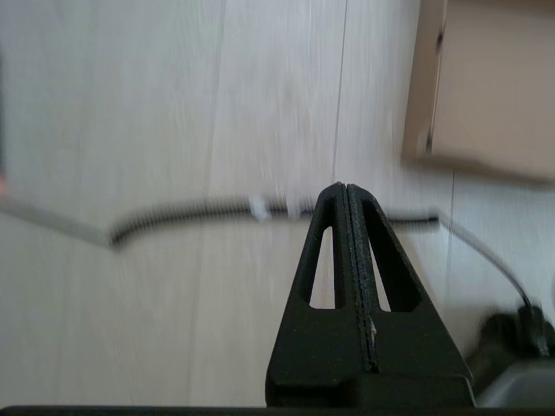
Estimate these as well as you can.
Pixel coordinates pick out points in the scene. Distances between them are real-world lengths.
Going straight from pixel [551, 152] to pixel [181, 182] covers 64cm.
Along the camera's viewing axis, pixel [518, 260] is 61cm out.
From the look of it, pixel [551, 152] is 61cm from the camera.
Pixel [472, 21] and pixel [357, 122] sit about 27cm from each other.
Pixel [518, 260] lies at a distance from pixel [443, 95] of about 31cm.
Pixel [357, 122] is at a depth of 64cm.
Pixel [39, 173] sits 67cm from the camera.
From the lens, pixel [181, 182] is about 65cm away.
